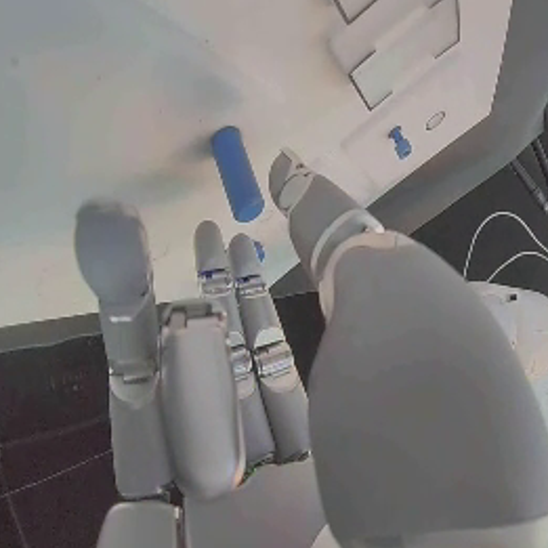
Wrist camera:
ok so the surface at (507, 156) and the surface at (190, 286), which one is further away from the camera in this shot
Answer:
surface at (507, 156)
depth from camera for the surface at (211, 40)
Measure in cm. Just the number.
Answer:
10.2
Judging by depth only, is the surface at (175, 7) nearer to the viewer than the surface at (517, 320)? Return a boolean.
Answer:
True
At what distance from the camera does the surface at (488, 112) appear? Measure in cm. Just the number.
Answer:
25.1
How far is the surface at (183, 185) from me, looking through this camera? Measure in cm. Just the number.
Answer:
16.9
